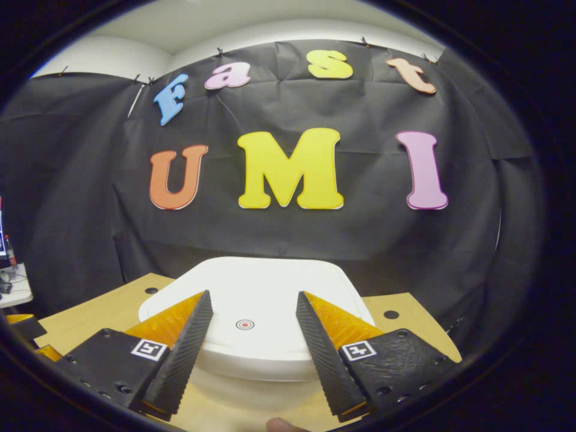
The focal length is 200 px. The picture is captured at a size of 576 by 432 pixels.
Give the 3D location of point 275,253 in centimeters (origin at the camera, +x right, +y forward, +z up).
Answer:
(-4.1, 64.9, -14.7)

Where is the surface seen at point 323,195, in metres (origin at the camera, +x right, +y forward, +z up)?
(0.115, 0.609, 0.073)

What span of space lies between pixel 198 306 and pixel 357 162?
0.617 meters

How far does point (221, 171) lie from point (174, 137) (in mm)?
342

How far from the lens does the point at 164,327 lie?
0.073 metres

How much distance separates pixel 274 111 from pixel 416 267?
2.696ft

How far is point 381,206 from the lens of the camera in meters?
0.566

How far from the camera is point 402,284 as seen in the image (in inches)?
22.94

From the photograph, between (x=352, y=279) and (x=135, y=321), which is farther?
(x=352, y=279)

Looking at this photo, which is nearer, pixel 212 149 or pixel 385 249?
pixel 385 249

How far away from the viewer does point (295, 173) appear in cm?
61.8

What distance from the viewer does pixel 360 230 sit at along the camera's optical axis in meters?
0.588

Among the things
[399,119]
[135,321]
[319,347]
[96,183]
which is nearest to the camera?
[319,347]

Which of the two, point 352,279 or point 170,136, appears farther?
point 170,136

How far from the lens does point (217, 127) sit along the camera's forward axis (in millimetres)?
660

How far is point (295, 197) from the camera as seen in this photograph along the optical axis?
0.627 metres

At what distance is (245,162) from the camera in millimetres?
647

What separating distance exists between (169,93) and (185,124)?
361mm

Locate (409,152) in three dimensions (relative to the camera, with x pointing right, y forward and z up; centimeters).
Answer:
(42.1, 51.6, 24.3)

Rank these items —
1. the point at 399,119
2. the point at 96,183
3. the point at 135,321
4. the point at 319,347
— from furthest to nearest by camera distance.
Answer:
the point at 96,183 > the point at 399,119 > the point at 135,321 > the point at 319,347

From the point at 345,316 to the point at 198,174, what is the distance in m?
0.740

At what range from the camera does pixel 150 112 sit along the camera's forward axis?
720 mm

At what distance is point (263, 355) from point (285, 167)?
1.975 ft
